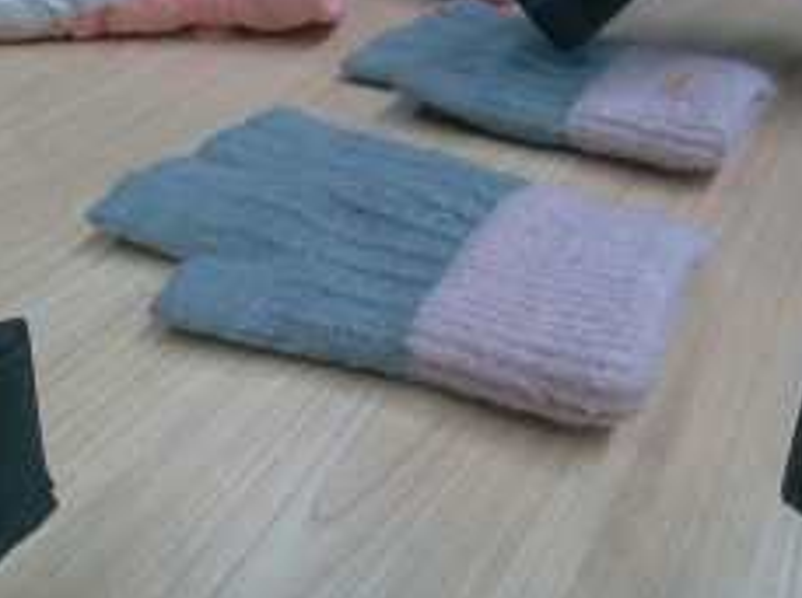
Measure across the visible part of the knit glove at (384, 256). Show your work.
Real span ≈ 15.2 cm
Edges: (113, 189), (667, 327)
Span in the image = √((667 - 113)² + (327 - 189)²) = 571 px
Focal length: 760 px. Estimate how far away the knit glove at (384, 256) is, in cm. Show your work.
Depth = focal length × real span / span in the image = 760 × 15.2 / 571 = 20.2 cm
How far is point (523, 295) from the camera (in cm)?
17.6
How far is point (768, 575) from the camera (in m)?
0.14
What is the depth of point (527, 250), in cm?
18.9
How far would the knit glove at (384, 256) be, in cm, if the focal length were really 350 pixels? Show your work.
Depth = focal length × real span / span in the image = 350 × 15.2 / 571 = 9.3 cm
